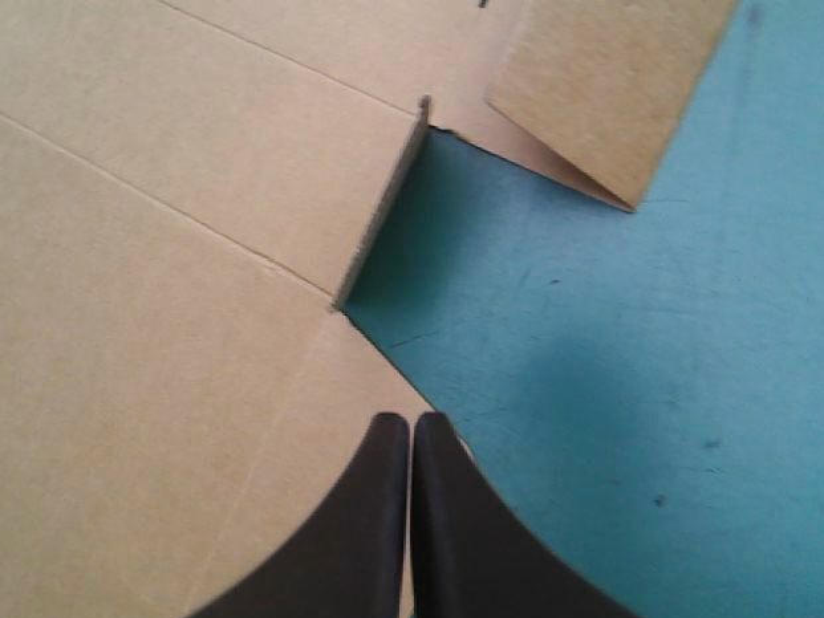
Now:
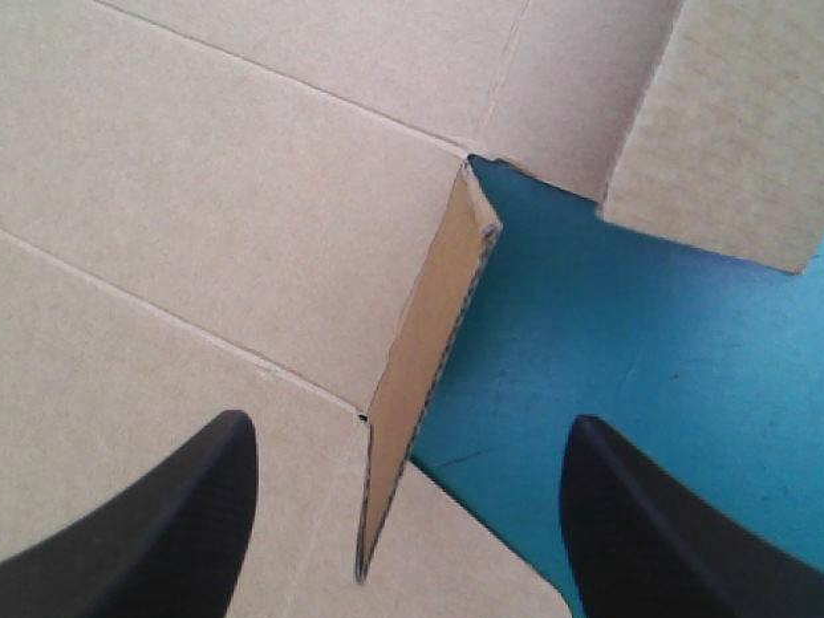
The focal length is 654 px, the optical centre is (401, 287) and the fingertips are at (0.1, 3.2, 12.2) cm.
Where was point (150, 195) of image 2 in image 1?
[205, 142]
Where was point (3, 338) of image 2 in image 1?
[70, 240]
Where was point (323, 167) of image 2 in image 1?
[330, 129]
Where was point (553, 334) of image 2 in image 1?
[475, 250]
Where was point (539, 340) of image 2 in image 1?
[466, 253]
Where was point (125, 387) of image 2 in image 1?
[159, 280]
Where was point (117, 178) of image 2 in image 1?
[183, 129]
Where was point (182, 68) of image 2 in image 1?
[242, 61]
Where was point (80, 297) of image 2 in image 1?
[138, 211]
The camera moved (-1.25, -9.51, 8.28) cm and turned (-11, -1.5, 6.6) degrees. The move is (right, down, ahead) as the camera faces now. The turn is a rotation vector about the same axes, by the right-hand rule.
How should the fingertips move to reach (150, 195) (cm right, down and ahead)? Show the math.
In image 1: (205, 142)
Lens distortion: small
With the camera's turn undone = (205, 142) rotated by (11, 1.5, -6.6) degrees = (189, 29)
Disparity in y = 29 - 195 = -166 px
Pixels from centre = 29 - 287 = -258 px
Depth = (focal length * move down - pixels from centre * move ahead) / disparity = (654 * (-9.51) - (-258) * 8.28) / (-166) = (-6219.54 - (-2136.24)) / (-166) = -4083.3 / (-166) = 24.6 cm
Right of the camera = (x - centre x) * depth / focal length = (150 - 401) * 24.6 / 654 = -9.4 cm
Down from the camera = (y - centre y) * depth / focal length = (195 - 287) * 24.6 / 654 = -3.5 cm
From the fingertips = (right, down, depth) - fingertips = (-9.4, -3.5, 24.6) - (0.1, 3.2, 12.2) = (-9.5, -6.7, 12.4) cm
If I closed now, would that point be between the fingertips? no
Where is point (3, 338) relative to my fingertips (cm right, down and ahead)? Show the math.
In image 1: (70, 240)
Lens distortion: small
With the camera's turn undone = (70, 240) rotated by (11, 1.5, -6.6) degrees = (72, 151)
Disparity in y = 151 - 338 = -187 px
Pixels from centre = 151 - 287 = -136 px
Depth = (focal length * move down - pixels from centre * move ahead) / disparity = (654 * (-9.51) - (-136) * 8.28) / (-187) = (-6219.54 - (-1126.08)) / (-187) = -5093.46 / (-187) = 27.2 cm
Right of the camera ≈ -16.4 cm
Down from the camera ≈ 2.1 cm
From the fingertips = (right, down, depth) - fingertips = (-16.4, 2.1, 27.2) - (0.1, 3.2, 12.2) = (-16.5, -1.1, 15.0) cm
If I closed now, would that point be between the fingertips? no
